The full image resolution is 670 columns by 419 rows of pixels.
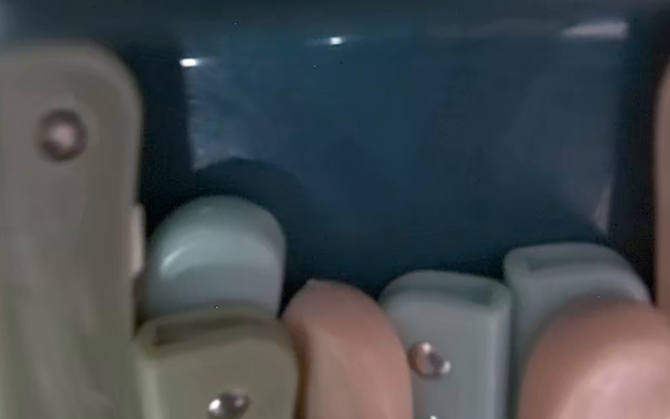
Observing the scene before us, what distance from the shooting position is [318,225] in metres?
0.089

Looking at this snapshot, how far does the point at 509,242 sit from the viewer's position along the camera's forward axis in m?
0.089

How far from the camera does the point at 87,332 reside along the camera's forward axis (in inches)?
2.98

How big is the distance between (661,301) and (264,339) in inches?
2.35

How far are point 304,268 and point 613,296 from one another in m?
0.047

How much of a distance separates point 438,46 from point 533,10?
0.54 inches

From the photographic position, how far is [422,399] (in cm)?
8.6

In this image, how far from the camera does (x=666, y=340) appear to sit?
7.8 centimetres

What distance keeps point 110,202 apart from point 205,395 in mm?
28

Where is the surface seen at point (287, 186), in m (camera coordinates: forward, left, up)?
(0.088, 0.007, 0.003)

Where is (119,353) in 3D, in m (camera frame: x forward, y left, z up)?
(0.079, 0.029, -0.018)

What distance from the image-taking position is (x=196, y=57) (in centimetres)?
8.1

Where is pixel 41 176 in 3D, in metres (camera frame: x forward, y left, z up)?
(0.068, 0.034, 0.004)

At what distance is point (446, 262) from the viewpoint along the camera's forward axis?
0.090m

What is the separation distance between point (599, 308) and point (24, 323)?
2.96 inches

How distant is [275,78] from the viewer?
82mm

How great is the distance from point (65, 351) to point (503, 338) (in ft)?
0.194

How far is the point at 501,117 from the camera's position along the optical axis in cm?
8.4
